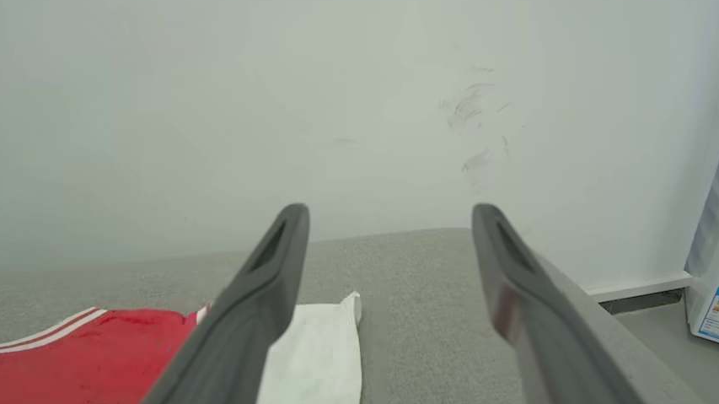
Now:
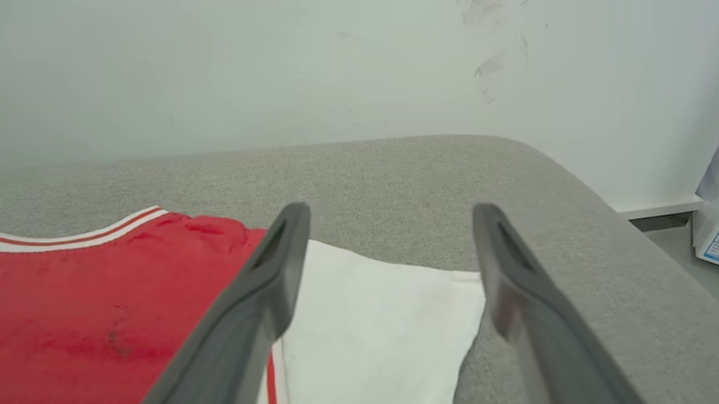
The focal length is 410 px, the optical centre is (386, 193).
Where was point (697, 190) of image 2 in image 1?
[685, 266]
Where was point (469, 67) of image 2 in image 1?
[457, 165]
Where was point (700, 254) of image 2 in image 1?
[695, 330]
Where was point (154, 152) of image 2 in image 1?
[171, 247]
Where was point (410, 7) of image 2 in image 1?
[401, 117]
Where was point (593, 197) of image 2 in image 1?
[569, 287]
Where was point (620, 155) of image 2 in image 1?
[605, 237]
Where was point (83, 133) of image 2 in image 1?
[108, 232]
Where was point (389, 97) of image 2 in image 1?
[386, 192]
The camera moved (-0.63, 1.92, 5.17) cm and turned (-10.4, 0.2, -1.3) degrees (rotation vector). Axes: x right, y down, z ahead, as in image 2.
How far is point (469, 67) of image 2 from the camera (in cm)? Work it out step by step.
In image 1: (457, 165)
Lens distortion: small
Without the rotation = (457, 165) rotated by (10.4, -0.2, 1.3) degrees = (459, 90)
Parallax in y = 90 - 67 = 23 px
Pixels from centre = 90 - 193 = -103 px
Depth = (focal length * move down - pixels from centre * move ahead) / parallax = (410 * 1.92 - (-103) * 5.17) / 23 = (787.2 - (-532.51)) / 23 = 1319.71 / 23 = 57.4 cm
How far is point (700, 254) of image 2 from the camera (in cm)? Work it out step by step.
In image 1: (695, 330)
Lens distortion: too large to triangulate
Depth by eye ~ 77.6 cm
